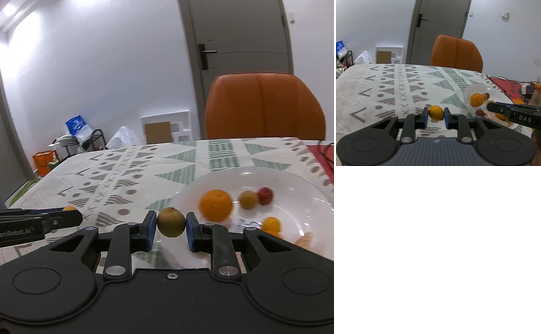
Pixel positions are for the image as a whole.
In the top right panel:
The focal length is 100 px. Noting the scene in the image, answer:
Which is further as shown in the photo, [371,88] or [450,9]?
[450,9]

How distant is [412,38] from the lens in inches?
57.93

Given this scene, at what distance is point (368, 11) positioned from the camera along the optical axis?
3.255ft

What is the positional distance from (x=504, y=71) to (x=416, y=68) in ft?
3.023

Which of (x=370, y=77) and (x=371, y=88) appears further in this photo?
(x=370, y=77)

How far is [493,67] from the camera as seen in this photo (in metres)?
1.064

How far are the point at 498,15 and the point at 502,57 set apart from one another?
0.550 m

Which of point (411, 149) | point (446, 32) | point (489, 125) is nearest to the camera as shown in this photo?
point (411, 149)

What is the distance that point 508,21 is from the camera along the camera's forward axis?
2.489ft

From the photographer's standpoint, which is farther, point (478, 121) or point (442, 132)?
point (442, 132)

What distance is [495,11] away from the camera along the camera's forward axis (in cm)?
89.7

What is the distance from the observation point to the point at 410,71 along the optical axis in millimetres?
406

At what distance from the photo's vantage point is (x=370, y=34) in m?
1.211

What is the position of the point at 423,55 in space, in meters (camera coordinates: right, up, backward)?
(-0.254, 0.459, -1.675)

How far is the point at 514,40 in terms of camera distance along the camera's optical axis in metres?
0.743

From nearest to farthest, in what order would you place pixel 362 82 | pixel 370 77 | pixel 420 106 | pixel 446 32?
pixel 420 106 → pixel 362 82 → pixel 370 77 → pixel 446 32

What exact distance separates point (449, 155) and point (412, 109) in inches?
7.80

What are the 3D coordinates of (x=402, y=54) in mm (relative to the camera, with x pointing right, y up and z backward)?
(-589, 465, -1541)

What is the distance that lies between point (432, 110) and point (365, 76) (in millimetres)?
321

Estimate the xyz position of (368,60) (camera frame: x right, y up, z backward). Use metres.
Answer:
(-1.029, 0.336, -1.229)

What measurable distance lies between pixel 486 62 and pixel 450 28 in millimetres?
859

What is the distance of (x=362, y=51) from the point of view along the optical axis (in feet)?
4.240

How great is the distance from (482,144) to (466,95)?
240mm
